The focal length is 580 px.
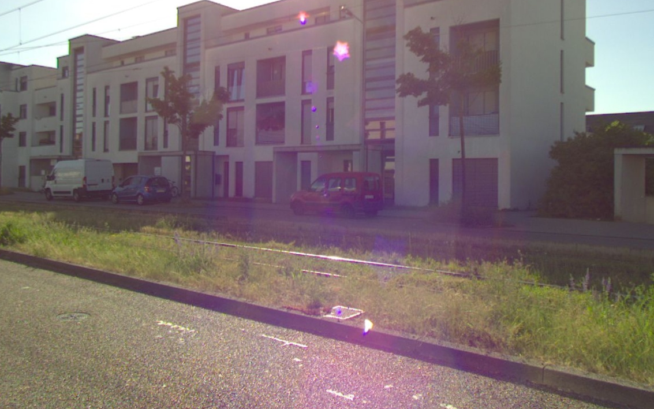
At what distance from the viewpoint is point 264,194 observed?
35088 mm

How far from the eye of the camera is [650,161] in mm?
23237

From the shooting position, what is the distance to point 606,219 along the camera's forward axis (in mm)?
21089

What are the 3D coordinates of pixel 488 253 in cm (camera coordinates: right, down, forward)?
(324, 94, 1175)

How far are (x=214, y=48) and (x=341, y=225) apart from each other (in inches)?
913

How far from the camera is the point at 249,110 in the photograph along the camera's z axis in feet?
117

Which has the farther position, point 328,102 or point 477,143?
point 328,102

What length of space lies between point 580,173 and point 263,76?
20322 millimetres

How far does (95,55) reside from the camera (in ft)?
159

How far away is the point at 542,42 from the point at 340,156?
40.0 ft

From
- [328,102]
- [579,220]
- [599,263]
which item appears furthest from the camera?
[328,102]

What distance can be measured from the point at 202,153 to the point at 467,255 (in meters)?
26.5

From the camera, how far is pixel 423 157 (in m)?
28.2

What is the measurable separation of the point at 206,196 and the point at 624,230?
2394 cm

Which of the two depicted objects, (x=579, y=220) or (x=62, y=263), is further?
(x=579, y=220)

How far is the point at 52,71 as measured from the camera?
59.1m

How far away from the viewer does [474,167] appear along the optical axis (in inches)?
1052

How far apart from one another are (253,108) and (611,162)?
68.9 ft

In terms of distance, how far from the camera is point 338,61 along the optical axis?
31307mm

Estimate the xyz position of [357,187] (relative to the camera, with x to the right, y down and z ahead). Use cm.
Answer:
(114, -63, 2142)

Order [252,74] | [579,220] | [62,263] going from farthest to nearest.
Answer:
[252,74], [579,220], [62,263]

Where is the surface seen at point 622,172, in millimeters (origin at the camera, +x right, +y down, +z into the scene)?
(10357, -1105, 20355)

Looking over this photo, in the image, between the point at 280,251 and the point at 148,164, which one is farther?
the point at 148,164
